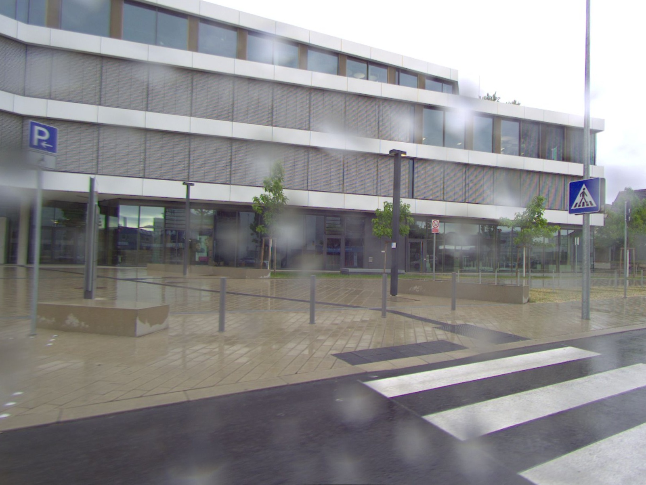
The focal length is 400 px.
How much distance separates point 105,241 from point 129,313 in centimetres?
2520

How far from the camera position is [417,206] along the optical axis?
30.7 metres

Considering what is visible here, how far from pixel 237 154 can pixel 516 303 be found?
22063 mm

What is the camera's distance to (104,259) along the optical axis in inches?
1128

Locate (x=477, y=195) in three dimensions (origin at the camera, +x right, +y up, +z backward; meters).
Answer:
(12.92, 3.79, -32.40)

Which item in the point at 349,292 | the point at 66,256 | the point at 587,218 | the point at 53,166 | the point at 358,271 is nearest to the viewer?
the point at 53,166

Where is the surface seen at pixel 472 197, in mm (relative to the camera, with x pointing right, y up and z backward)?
(12446, 3559, -32294)

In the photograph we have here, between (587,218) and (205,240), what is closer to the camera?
(205,240)

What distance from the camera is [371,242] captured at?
102 ft

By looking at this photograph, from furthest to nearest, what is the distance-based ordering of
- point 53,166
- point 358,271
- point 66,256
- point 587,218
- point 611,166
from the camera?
point 587,218
point 66,256
point 358,271
point 611,166
point 53,166

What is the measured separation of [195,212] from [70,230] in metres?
9.99

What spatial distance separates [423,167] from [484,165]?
5.77m

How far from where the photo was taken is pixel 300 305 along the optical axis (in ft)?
30.7

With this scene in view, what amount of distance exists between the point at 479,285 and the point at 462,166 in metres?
22.8

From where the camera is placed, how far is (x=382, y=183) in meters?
30.5

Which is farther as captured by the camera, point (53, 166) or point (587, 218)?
point (587, 218)

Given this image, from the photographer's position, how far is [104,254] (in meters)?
28.6

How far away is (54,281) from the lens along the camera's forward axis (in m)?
30.2

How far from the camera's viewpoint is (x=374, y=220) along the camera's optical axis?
23783 mm

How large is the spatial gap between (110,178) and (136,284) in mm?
14627

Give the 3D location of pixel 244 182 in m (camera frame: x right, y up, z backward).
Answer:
(-5.43, 4.06, -28.31)

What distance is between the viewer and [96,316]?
6.68 meters

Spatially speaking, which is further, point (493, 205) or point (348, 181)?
point (493, 205)
